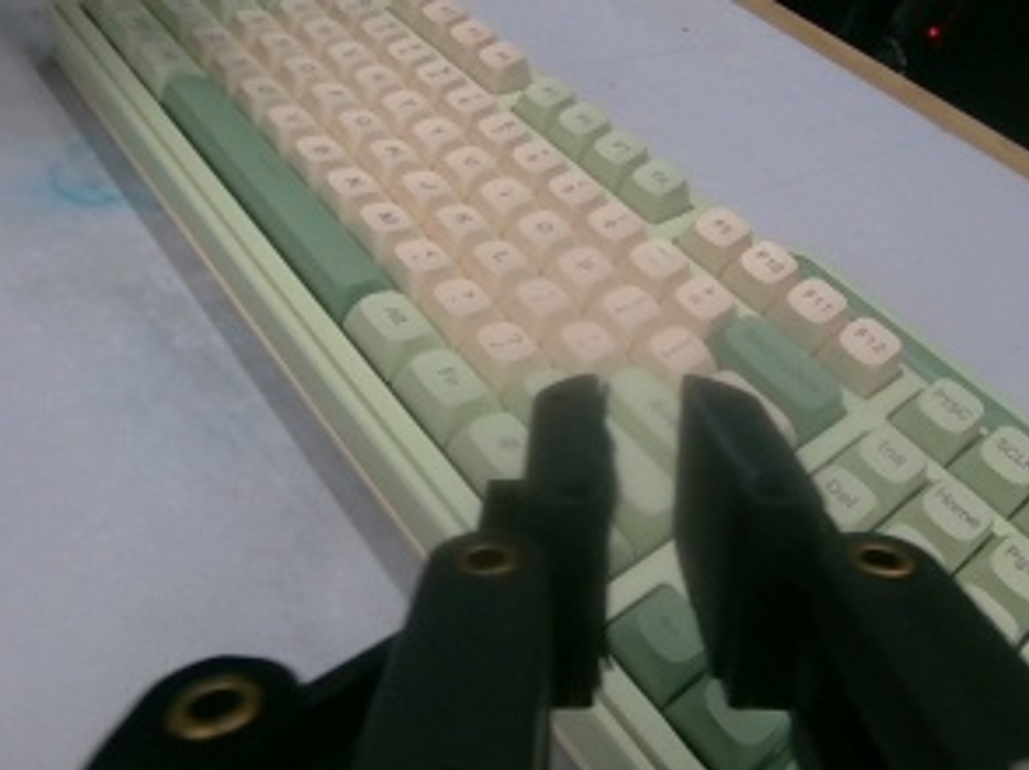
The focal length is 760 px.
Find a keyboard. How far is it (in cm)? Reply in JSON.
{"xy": [460, 243], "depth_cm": 21.3}
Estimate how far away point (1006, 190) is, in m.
0.385
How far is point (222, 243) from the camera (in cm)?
20.8
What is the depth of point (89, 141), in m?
0.255
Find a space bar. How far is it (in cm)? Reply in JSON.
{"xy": [327, 253], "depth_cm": 19.9}
